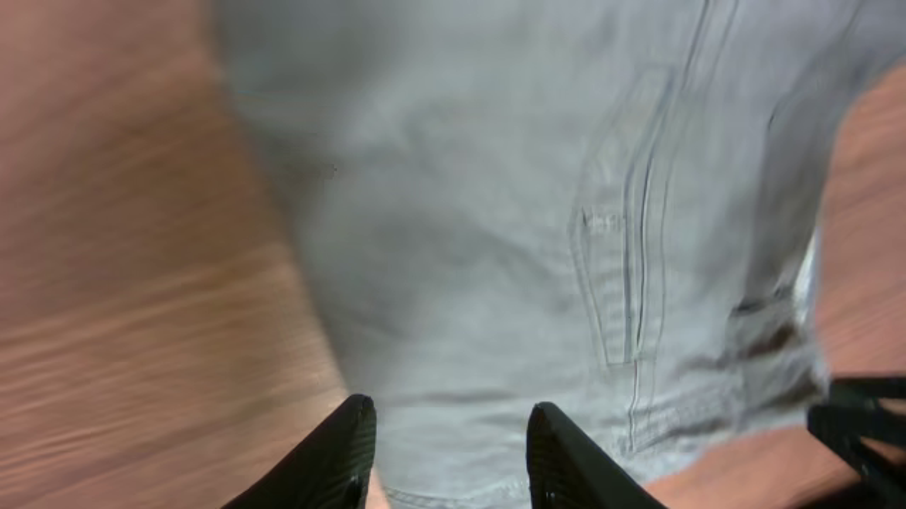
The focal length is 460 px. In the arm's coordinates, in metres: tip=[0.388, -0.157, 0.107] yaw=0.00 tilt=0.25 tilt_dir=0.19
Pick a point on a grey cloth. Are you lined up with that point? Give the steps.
Grey cloth: at (545, 160)
Going straight down, the gripper lands at: (387, 227)
Gap right in the picture ≈ 0.072 m
Gap up in the picture ≈ 0.027 m
Picture right, in the arm's axes = (cos(yaw), sin(yaw)) = (cos(0.00), sin(0.00)) = (1.000, 0.000)
Picture up, in the arm's axes = (-sin(yaw), cos(yaw)) = (0.000, 1.000)
Move = gap right * picture right + gap up * picture up = 0.072 * (1.000, 0.000) + 0.027 * (0.000, 1.000) = (0.072, 0.027) m
Target = tip + move = (0.388, -0.157) + (0.072, 0.027) = (0.460, -0.130) m
Length of the move = sqrt(0.072^2 + 0.027^2) = 0.077 m
Lined up (within 0.02 m)? 0.077 >= 0.02, so no
